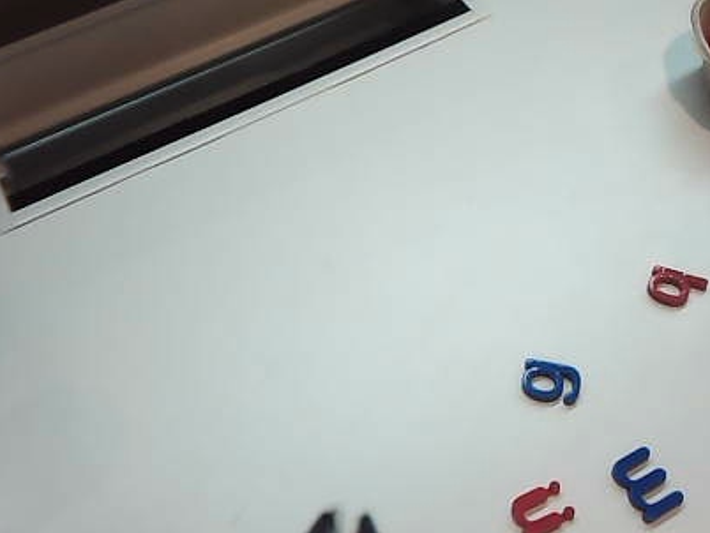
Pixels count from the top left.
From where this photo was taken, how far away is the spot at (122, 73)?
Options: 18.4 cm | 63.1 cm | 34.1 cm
63.1 cm

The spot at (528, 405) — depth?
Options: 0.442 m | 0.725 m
0.442 m

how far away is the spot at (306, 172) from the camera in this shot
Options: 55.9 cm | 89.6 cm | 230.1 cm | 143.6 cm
55.9 cm

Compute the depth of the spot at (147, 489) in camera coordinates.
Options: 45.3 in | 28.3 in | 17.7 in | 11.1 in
17.7 in

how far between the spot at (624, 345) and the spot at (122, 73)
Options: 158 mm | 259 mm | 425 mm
425 mm

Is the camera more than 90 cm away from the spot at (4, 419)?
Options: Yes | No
No

